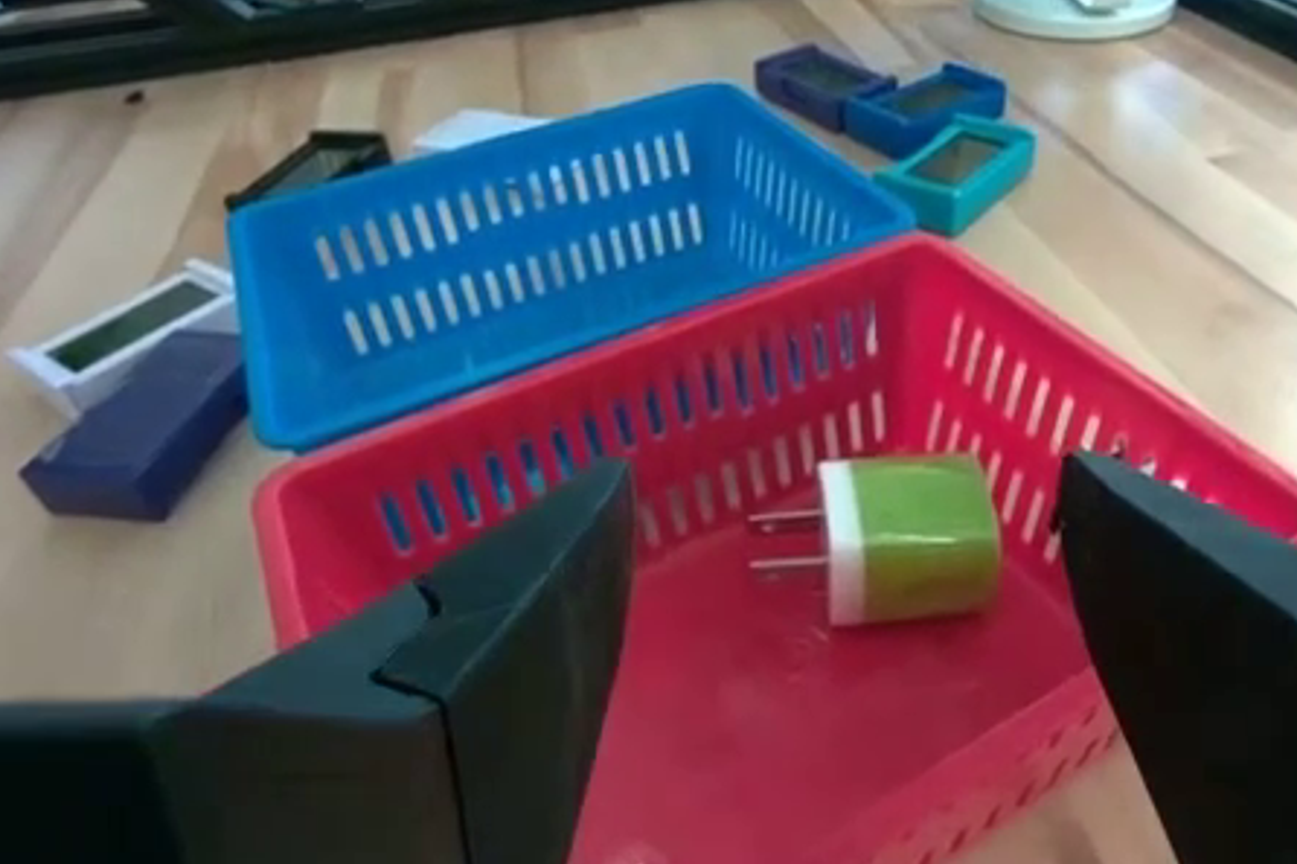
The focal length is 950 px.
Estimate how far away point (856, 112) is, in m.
0.40
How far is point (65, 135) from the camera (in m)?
0.47
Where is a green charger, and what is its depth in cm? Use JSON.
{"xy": [905, 536], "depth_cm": 19.3}
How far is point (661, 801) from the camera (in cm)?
18.0
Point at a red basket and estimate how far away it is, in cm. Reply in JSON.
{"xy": [1033, 382], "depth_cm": 20.4}
